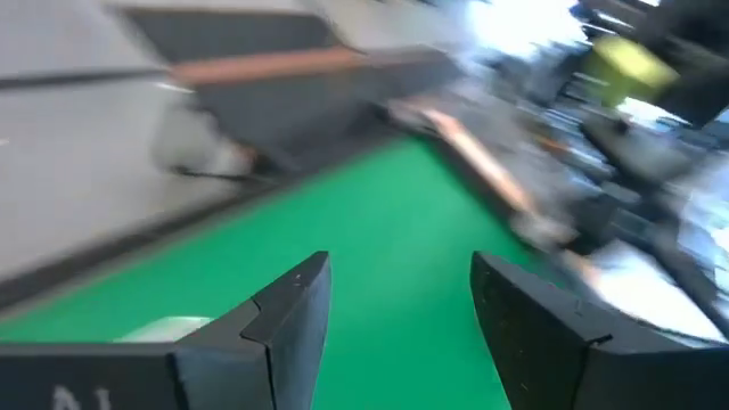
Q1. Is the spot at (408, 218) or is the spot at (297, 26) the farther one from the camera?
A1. spot at (297, 26)

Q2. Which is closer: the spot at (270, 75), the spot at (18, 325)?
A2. spot at (18, 325)

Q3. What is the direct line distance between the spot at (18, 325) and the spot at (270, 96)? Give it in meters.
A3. 1.70

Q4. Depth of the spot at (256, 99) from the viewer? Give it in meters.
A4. 1.76

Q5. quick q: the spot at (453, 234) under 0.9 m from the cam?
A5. yes

